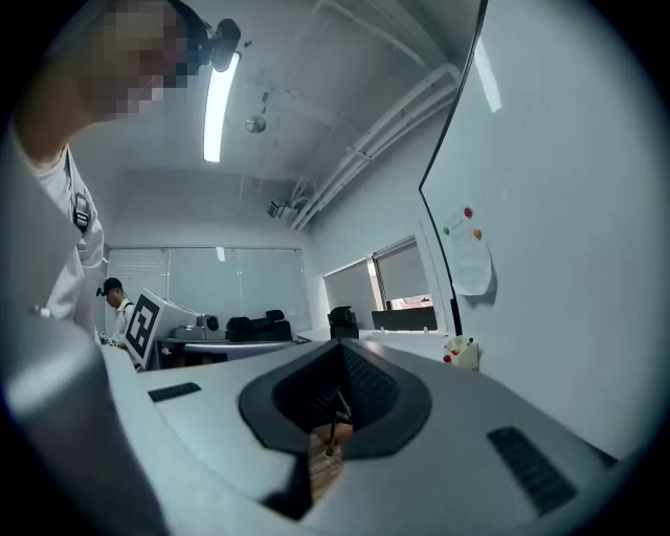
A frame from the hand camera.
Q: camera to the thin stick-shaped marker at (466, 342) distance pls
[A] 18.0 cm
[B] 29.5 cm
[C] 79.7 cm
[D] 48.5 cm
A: [D]
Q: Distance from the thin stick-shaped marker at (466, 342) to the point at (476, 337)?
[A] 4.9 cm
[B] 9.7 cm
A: [A]
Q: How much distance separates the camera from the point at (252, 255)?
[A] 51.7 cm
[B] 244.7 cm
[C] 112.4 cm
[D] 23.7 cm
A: [B]
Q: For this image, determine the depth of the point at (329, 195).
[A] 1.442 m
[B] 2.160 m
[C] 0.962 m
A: [B]
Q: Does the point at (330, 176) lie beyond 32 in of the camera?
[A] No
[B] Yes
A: [B]
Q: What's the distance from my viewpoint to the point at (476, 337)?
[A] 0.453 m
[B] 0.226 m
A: [A]
